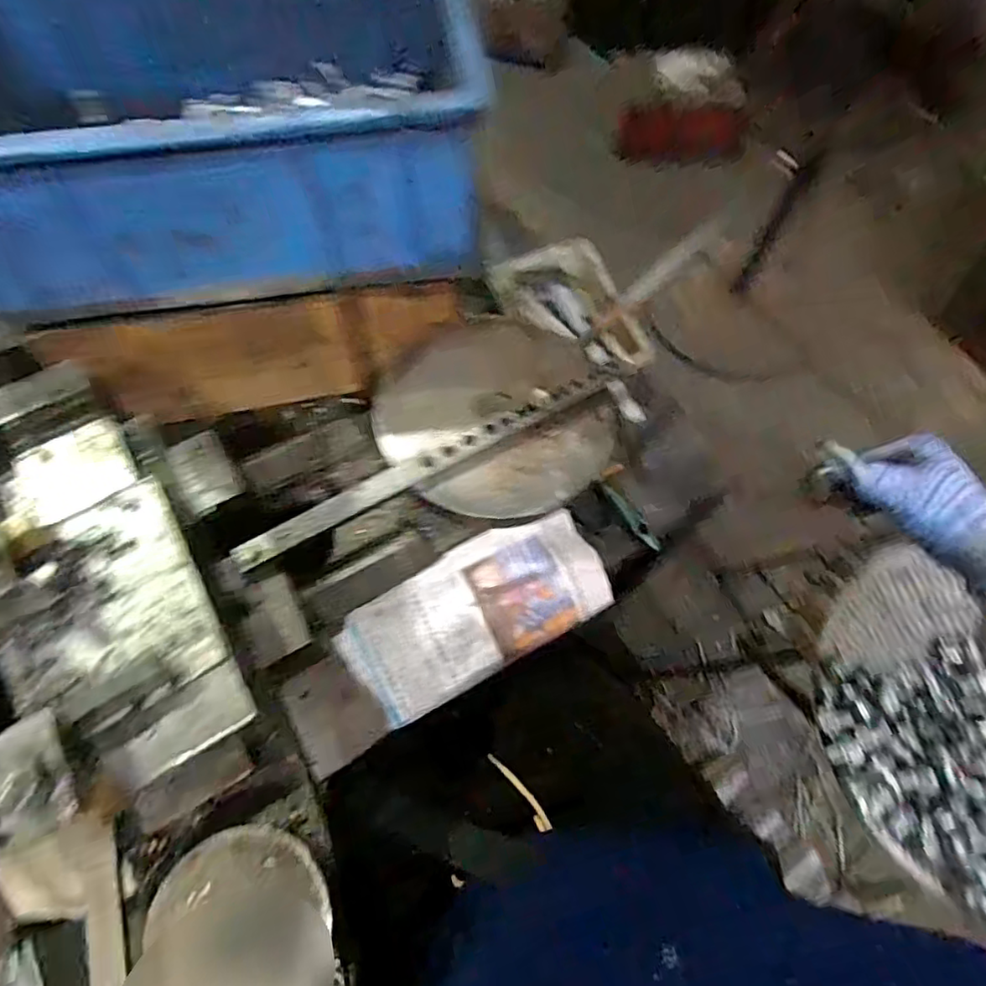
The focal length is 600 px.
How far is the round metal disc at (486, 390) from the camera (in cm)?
49.4
